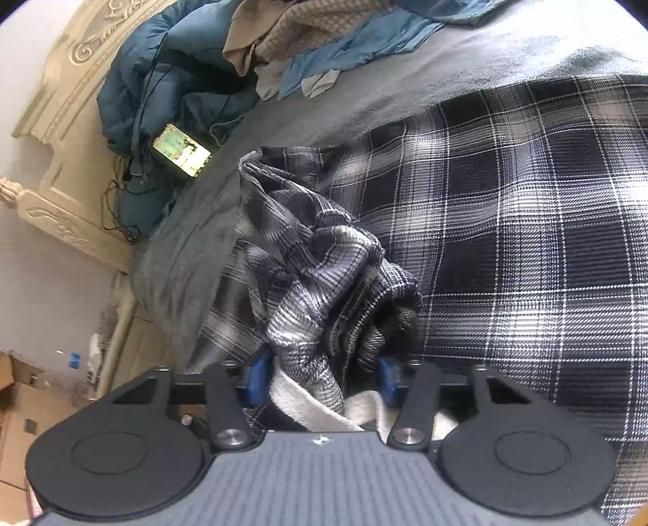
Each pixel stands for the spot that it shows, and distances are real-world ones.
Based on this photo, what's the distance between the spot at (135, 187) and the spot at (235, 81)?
381 mm.
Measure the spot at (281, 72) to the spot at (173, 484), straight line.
610 mm.
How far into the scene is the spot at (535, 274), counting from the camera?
107 mm.
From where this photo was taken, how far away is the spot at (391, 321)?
126 mm.
